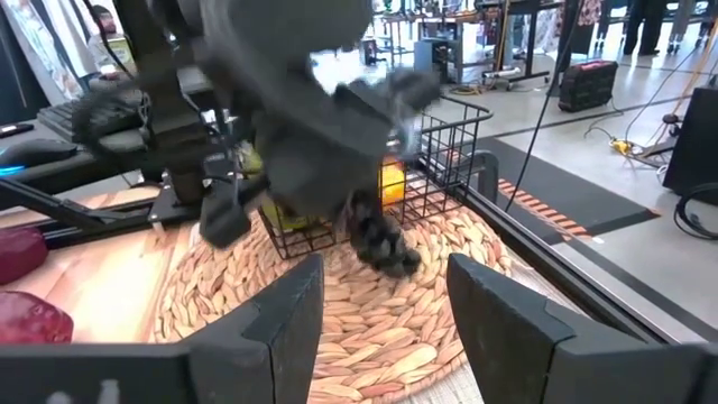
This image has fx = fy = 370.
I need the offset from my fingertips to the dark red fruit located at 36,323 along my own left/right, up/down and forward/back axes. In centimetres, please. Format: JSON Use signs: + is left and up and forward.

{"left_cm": 27.9, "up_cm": -14.4, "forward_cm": 15.1}

